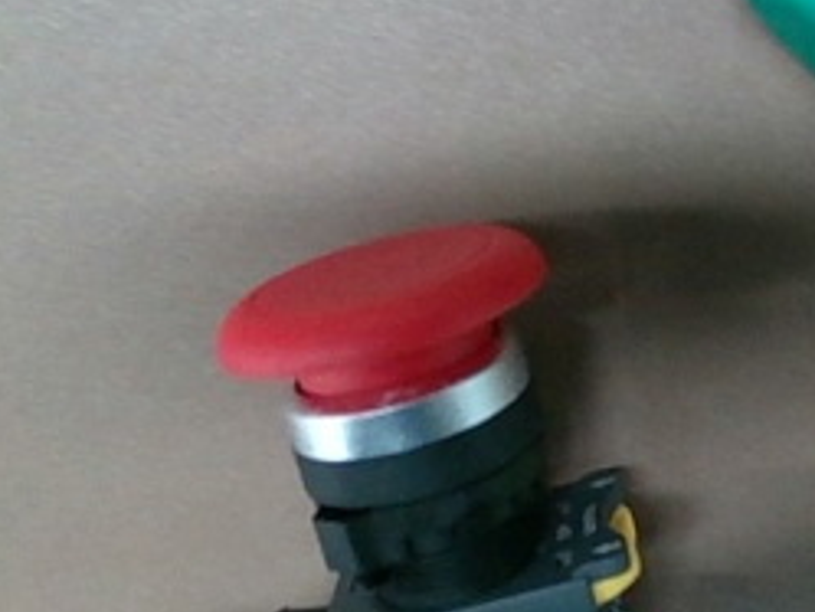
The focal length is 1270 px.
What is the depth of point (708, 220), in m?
0.16
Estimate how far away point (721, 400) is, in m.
0.16
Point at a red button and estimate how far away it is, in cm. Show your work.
Pixel: (384, 322)
Opposite edges: (224, 361), (538, 283)
Apparent size = sqrt((538 - 224)^2 + (361 - 283)^2) = 324 px
Physical size: about 3.5 cm
Distance = focal length * physical size / apparent size = 1270 * 3.5 / 324 = 13.7 cm
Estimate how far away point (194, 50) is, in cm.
15.8
